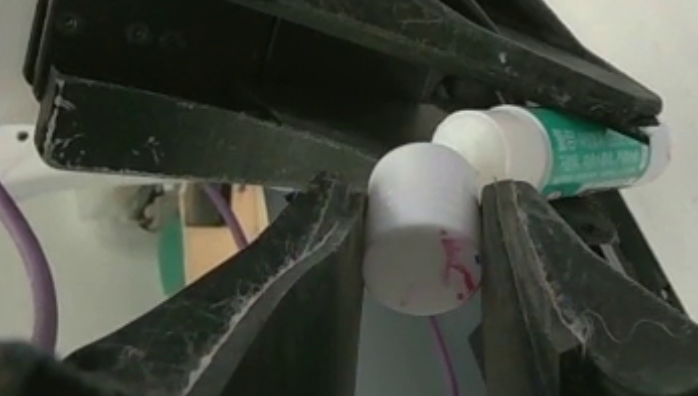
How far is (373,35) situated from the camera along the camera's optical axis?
0.594 feet

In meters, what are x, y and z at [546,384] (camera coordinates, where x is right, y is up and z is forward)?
(0.016, -0.015, 0.073)

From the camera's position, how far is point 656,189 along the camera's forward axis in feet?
1.564

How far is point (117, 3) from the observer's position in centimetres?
19.3

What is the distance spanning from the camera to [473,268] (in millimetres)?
134

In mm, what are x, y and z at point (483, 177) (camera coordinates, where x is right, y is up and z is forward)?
(25, 4, 159)

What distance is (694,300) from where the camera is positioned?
0.452m

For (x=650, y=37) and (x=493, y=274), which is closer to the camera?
(x=493, y=274)

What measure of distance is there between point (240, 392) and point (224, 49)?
15.3 centimetres

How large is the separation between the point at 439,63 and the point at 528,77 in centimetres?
1.9

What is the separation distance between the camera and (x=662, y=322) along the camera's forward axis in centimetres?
8.1

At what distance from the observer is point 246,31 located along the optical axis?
0.680 feet

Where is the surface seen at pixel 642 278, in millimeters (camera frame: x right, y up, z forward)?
(168, -46, 494)

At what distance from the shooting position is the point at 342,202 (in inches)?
5.05

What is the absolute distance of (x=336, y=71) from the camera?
219mm

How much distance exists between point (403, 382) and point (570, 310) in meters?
0.626

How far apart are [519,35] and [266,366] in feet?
0.455

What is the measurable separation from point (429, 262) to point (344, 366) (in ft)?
0.072
